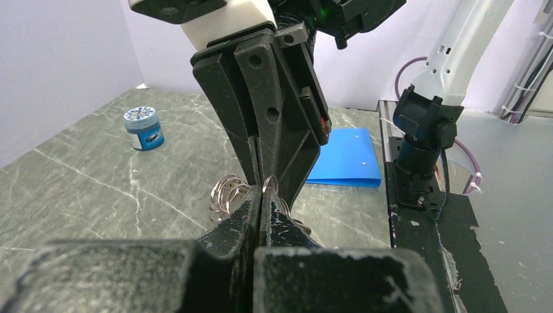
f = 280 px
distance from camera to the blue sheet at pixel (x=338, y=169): 493mm
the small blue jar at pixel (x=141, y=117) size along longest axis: 87mm
